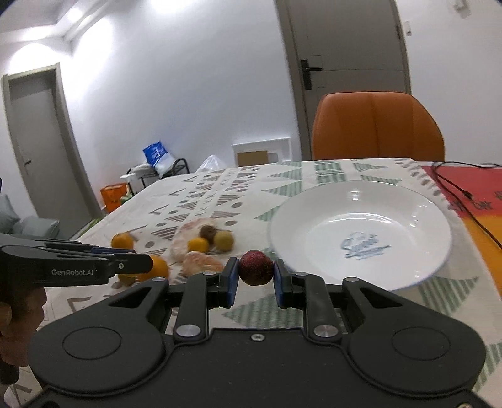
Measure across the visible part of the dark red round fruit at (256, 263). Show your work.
Actual size ~ 2.1 cm
Opposite edges: (256, 250), (256, 286)
Size in pixels = 286 - 250 = 36 px
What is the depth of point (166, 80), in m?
1.688
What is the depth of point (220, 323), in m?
0.195
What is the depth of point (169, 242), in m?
0.338
